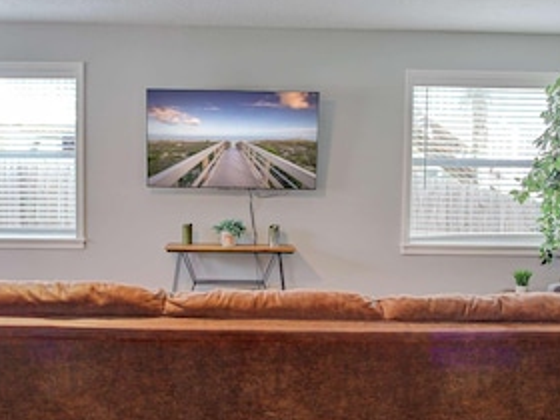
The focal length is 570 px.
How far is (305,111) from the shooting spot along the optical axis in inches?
171

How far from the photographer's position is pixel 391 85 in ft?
14.8

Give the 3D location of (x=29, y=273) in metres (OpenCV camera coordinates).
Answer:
(-1.96, 0.49, 4.33)

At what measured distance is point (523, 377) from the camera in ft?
4.85

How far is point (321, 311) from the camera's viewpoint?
153 centimetres

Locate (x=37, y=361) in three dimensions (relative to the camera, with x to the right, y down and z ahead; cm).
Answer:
(-62, 38, 141)

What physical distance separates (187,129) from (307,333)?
3.11 meters

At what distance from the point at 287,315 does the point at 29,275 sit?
3.42m

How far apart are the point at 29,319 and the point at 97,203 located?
3.04 metres

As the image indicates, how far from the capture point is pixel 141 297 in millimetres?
1514

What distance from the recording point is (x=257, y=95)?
4.31 metres

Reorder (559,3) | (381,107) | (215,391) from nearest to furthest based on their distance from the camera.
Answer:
1. (215,391)
2. (559,3)
3. (381,107)

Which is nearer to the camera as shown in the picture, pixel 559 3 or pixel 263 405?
pixel 263 405

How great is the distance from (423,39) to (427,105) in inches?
19.8

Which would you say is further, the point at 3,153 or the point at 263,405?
the point at 3,153

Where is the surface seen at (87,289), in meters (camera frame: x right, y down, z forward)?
(-0.53, 0.22, 1.52)

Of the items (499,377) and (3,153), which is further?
(3,153)

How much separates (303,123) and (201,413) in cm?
316

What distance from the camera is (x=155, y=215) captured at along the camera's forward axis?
14.5ft

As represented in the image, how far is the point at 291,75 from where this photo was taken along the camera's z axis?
4.45 m

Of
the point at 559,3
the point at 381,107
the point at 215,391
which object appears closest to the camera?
the point at 215,391

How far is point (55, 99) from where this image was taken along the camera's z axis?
4.34m

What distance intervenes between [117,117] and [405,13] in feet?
7.32
